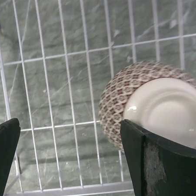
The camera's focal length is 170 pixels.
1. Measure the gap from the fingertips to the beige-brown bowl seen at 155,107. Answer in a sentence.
Distance from the claw tips to the beige-brown bowl seen at 155,107 is estimated at 7.0 cm.
